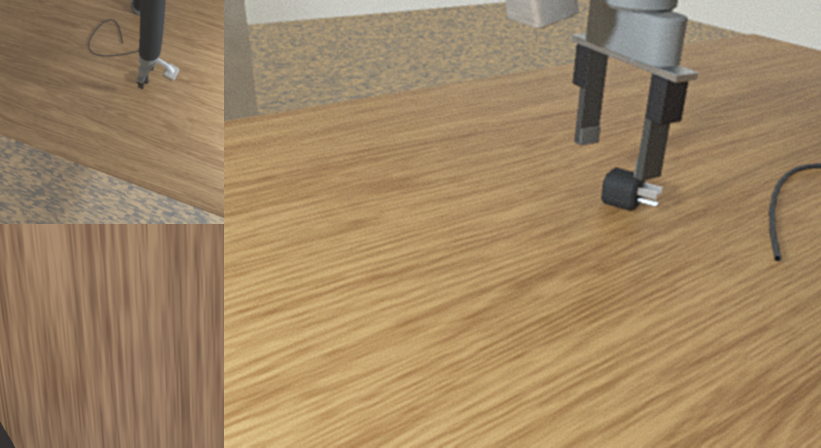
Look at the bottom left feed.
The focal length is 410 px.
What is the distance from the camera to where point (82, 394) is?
0.589 feet

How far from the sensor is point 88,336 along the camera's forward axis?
0.174 metres

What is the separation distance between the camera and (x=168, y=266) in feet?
0.574

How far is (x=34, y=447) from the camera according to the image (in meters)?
0.180

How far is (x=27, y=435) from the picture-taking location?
0.178 meters
